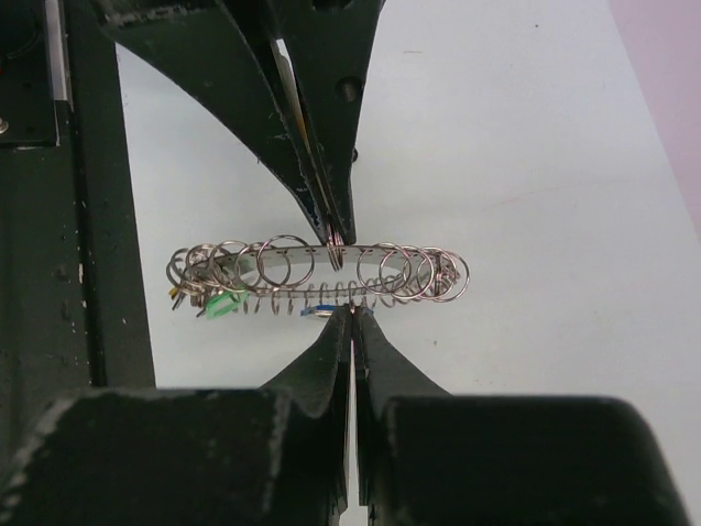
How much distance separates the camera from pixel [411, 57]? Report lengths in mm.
503 mm
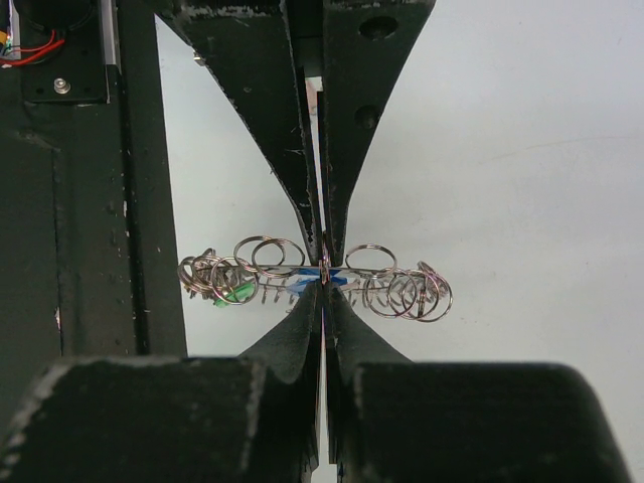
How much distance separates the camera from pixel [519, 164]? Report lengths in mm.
484 mm
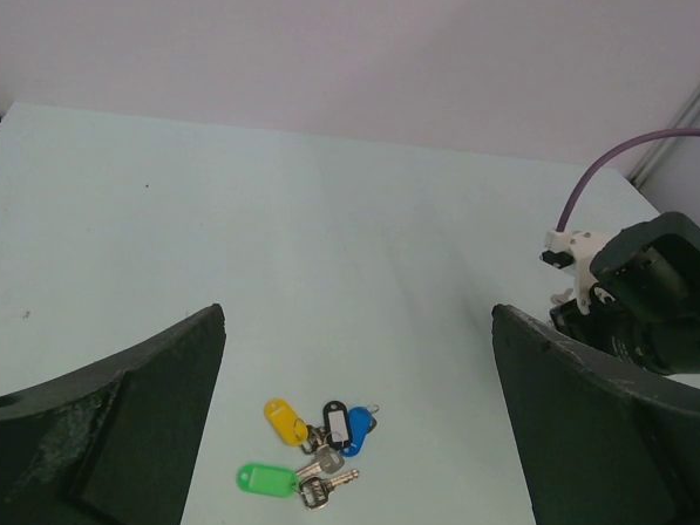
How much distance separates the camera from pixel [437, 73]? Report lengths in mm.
712 mm
